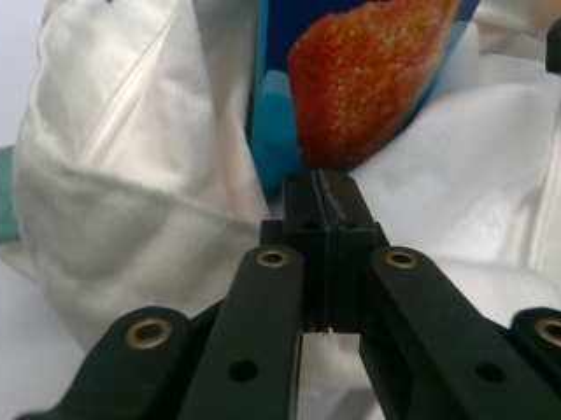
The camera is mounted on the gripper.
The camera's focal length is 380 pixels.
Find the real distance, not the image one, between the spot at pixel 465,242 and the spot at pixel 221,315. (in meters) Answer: I'd say 0.135m.
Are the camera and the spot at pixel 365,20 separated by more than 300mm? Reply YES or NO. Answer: NO
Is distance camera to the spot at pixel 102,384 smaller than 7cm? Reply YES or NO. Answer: YES
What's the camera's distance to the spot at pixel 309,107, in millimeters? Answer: Depth: 137mm.
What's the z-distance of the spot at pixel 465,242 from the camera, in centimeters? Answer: Around 16.3cm.
